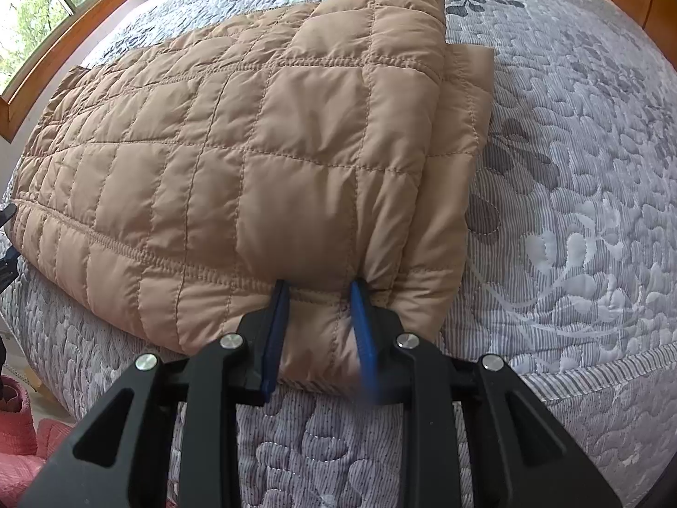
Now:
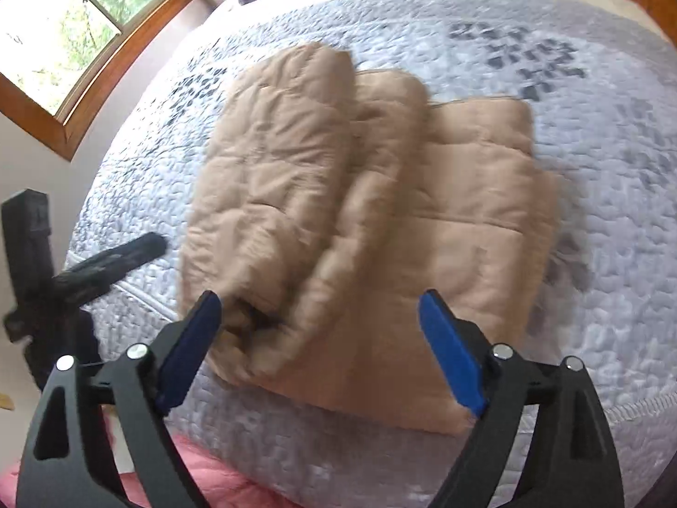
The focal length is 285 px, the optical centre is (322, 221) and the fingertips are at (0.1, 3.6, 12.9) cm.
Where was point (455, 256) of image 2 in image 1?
[332, 99]
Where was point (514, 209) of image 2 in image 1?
[411, 49]
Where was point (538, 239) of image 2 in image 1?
[463, 97]
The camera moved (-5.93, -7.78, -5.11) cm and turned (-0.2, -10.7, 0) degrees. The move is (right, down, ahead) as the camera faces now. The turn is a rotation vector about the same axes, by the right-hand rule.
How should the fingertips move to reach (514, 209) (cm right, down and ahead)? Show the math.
Match in image 1: (411, 49)
Lens distortion: too large to triangulate
Estimated depth: about 15.7 cm
Right of the camera: about 12.6 cm
Down from the camera: about -0.8 cm
From the fingertips = (right, down, depth) - fingertips = (12.6, -0.8, 15.7) - (0.1, 3.6, 12.9) = (12.5, -4.4, 2.8) cm
Between the fingers? no
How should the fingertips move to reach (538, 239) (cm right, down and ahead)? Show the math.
Match in image 1: (463, 97)
Lens distortion: too large to triangulate
Estimated depth: about 16.0 cm
Right of the camera: about 15.4 cm
Down from the camera: about 1.3 cm
From the fingertips = (right, down, depth) - fingertips = (15.4, 1.3, 16.0) - (0.1, 3.6, 12.9) = (15.3, -2.3, 3.1) cm
Between the fingers? no
